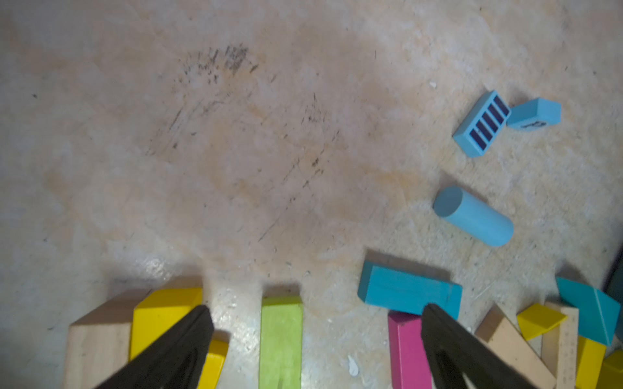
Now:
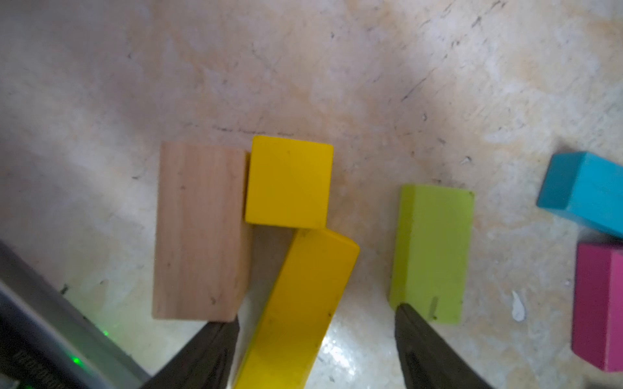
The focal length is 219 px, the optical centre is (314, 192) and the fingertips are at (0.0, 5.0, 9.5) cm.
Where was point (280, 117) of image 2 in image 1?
[168, 265]
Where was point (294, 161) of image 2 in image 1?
[163, 321]
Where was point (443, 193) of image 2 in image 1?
[281, 309]
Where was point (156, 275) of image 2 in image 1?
out of view
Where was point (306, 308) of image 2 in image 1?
out of view
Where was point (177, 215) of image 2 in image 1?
[77, 373]
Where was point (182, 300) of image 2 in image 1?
out of view
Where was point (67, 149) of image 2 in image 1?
out of view
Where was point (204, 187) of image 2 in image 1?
[98, 352]
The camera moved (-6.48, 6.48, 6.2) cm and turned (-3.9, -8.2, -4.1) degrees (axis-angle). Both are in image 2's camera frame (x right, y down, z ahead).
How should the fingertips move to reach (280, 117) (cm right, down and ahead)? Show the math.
Same point in image 1: (168, 265)
Lens distortion: small, but non-square pixels can throw off triangulation
Depth by eye ≈ 10.7 cm
Right of the camera ≈ -1.7 cm
Down from the camera ≈ -3.4 cm
From the fingertips = (right, down, depth) − fingertips = (-1.7, -3.4, 10.7) − (0.0, 5.0, 9.5) = (-1.7, -8.4, 1.2) cm
Between the fingers? no
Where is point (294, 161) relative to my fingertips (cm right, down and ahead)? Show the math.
Same point in image 1: (163, 321)
Lens distortion: small, but non-square pixels can throw off triangulation
Depth by eye ≈ 7.9 cm
Right of the camera = (x − centre x) × depth ÷ focal length = (294 − 314) × 7.9 ÷ 219 = -0.7 cm
Down from the camera = (y − centre y) × depth ÷ focal length = (161 − 192) × 7.9 ÷ 219 = -1.1 cm
From the fingertips = (right, down, depth) − fingertips = (-0.7, -1.1, 7.9) − (0.0, 5.0, 9.5) = (-0.7, -6.1, -1.6) cm
Between the fingers? no
